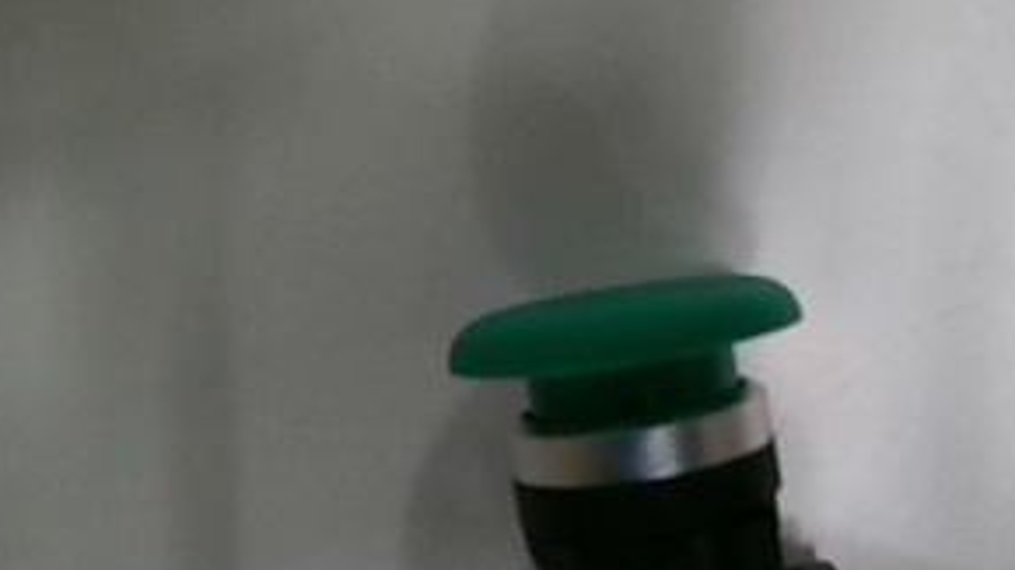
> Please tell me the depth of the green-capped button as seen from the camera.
14.4 centimeters.
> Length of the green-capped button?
3.1 centimeters.
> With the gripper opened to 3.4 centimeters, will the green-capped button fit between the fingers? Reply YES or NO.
YES.
